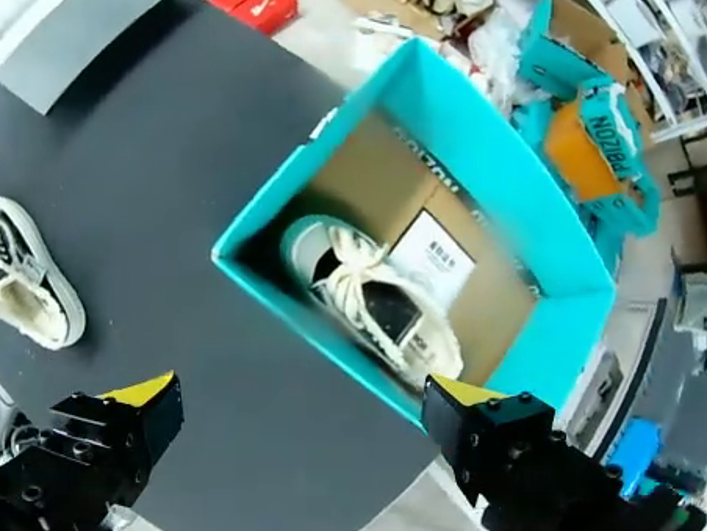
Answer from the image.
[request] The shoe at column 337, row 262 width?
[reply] 7.6 centimetres
